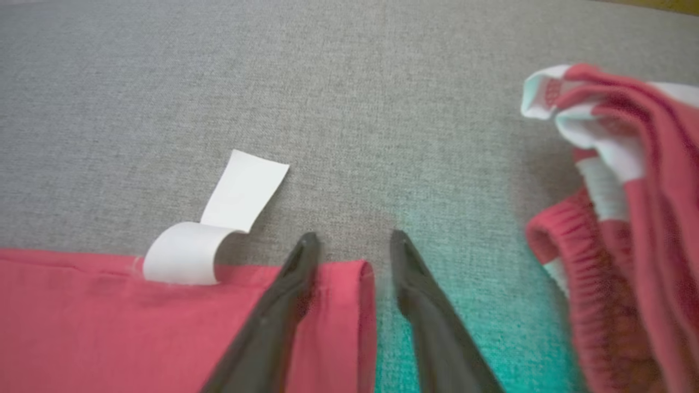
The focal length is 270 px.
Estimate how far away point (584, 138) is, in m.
0.071
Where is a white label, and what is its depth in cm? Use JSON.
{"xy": [218, 229], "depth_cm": 9.3}
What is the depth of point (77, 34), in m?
0.156
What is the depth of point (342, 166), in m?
0.109
